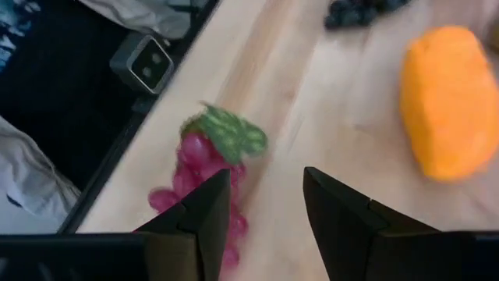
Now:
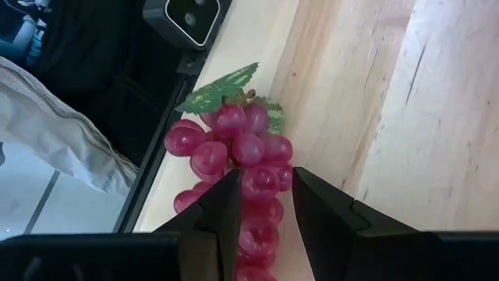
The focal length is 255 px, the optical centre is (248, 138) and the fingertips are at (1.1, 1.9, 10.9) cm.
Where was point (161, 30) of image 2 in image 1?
[122, 77]
